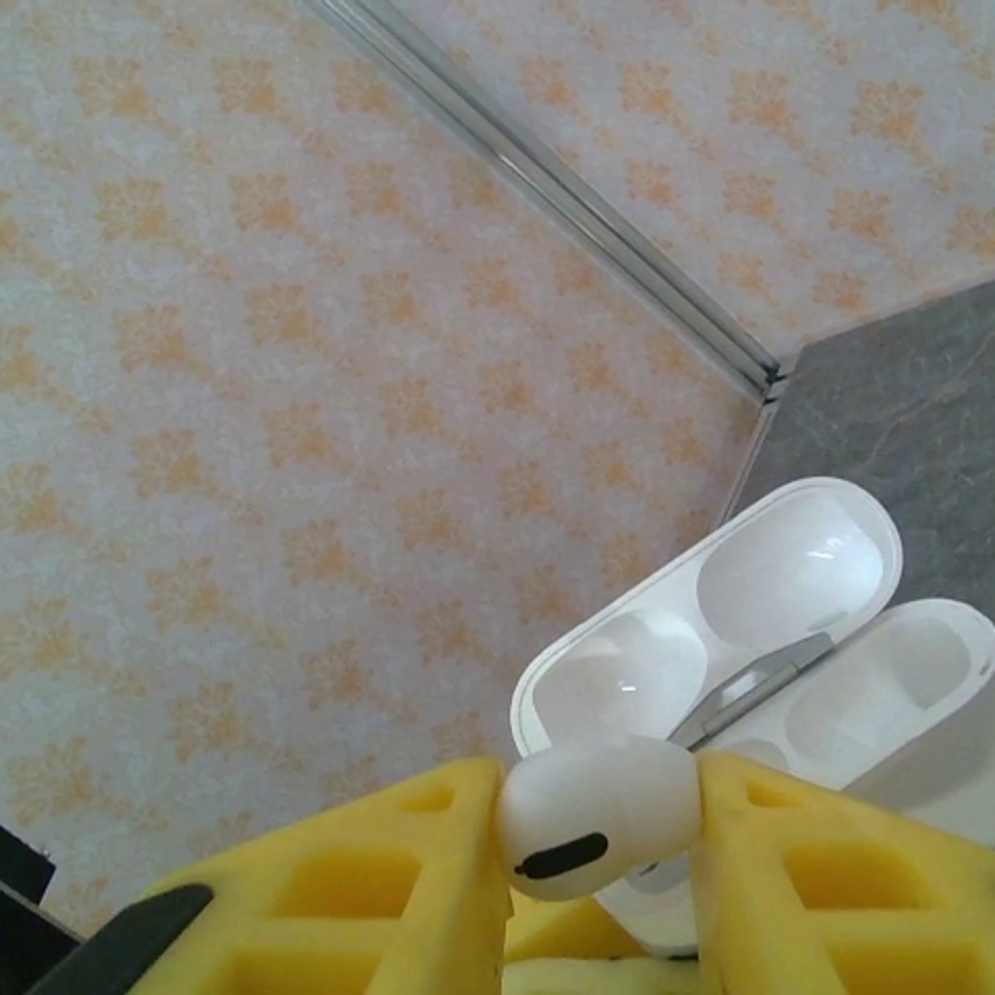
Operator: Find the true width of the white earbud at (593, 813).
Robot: ~14 millimeters.
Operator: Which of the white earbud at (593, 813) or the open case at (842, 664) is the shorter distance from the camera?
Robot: The white earbud.
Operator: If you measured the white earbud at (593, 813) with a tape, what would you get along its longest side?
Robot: ~20 millimeters.
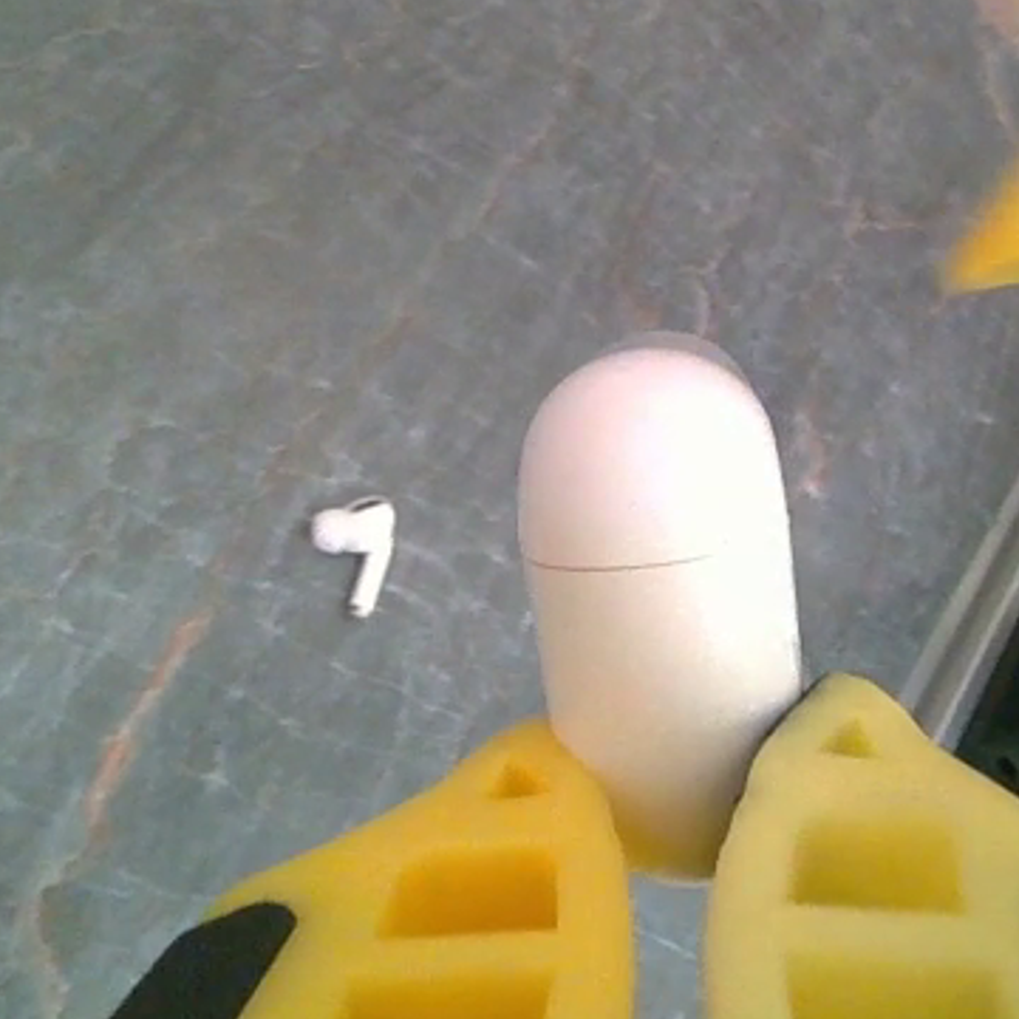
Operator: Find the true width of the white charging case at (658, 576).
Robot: ~20 millimeters.
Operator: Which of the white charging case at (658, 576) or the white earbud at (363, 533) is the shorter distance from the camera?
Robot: The white charging case.
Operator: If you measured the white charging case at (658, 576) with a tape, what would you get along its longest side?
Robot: ~41 millimeters.
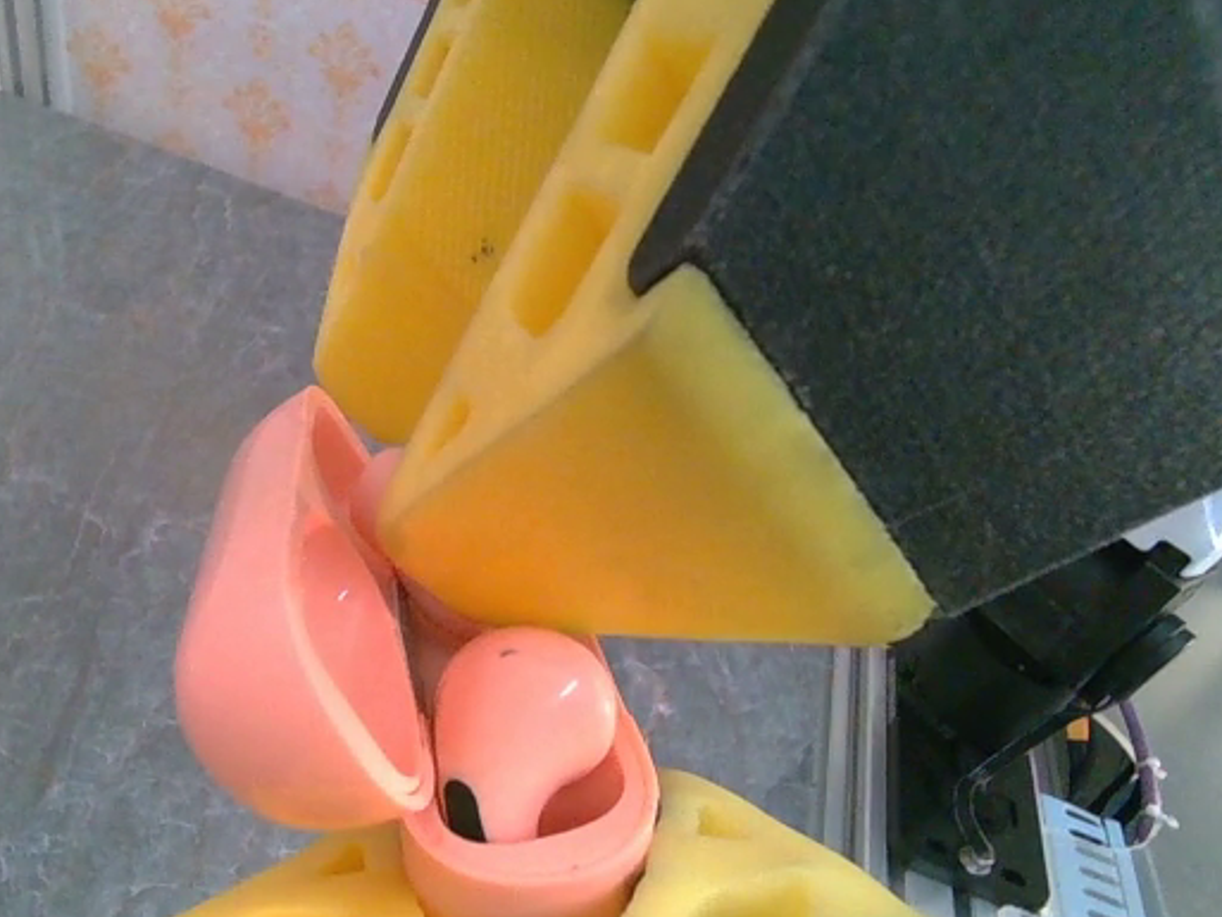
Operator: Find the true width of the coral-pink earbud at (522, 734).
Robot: ~14 millimeters.
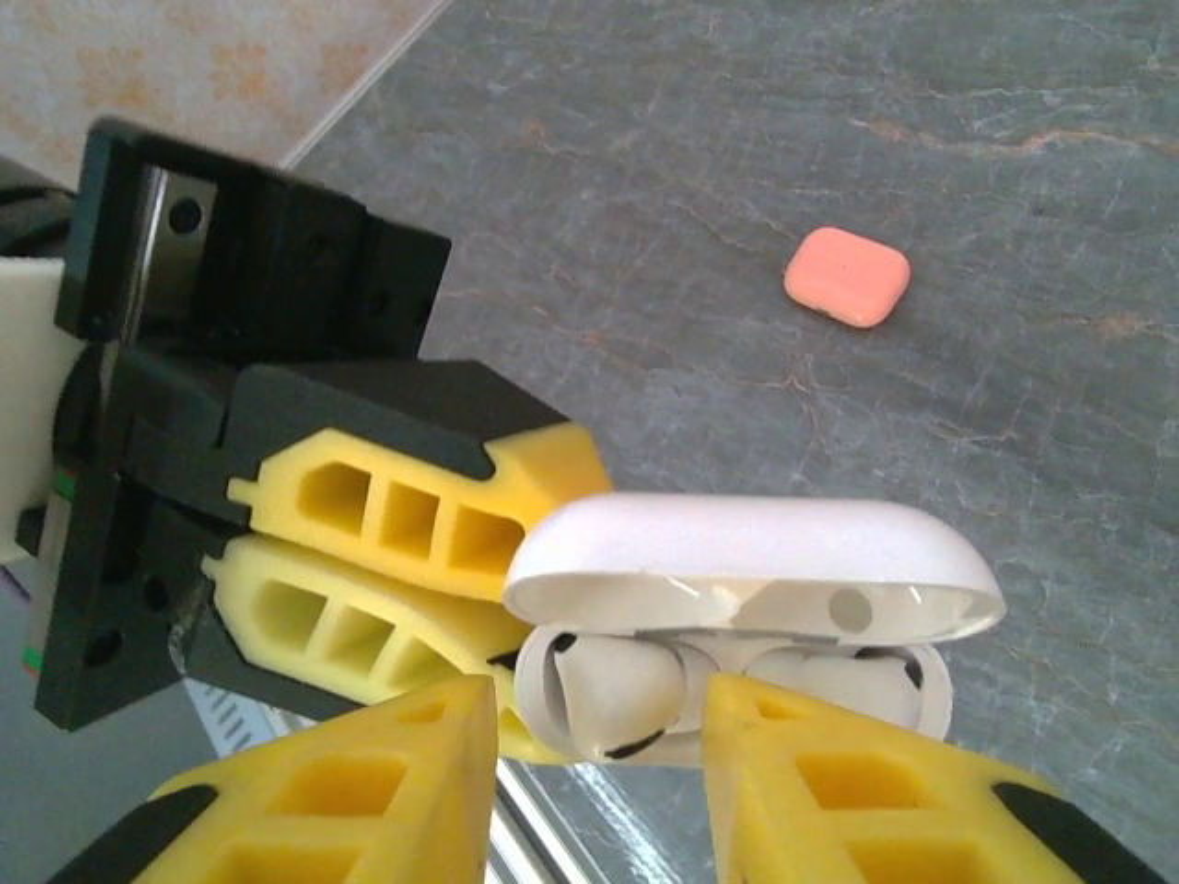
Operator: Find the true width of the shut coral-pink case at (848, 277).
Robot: ~59 millimeters.
